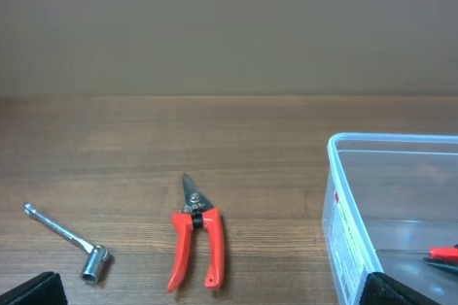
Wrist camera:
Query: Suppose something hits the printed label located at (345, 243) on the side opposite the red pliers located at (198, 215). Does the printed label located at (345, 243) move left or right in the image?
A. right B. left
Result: B.
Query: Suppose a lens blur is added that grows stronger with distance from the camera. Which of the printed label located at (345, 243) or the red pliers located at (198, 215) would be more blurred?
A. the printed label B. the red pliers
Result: B.
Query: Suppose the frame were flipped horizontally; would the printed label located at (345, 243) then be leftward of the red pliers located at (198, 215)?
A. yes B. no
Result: A.
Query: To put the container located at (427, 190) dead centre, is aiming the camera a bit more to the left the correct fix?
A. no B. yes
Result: A.
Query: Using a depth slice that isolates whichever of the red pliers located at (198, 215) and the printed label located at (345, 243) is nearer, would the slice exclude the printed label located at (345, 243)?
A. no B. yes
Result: A.
